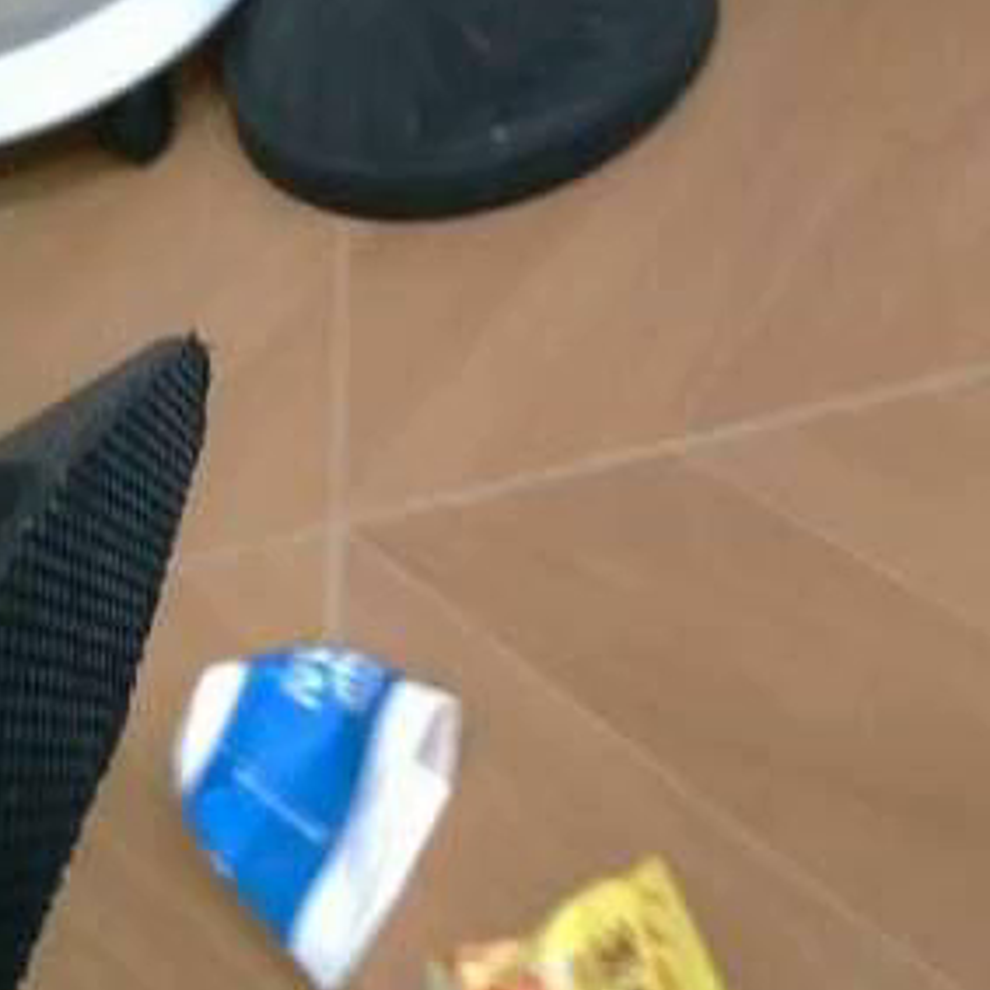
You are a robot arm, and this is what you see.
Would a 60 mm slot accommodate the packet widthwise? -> No.
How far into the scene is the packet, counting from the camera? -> 490 mm or so.
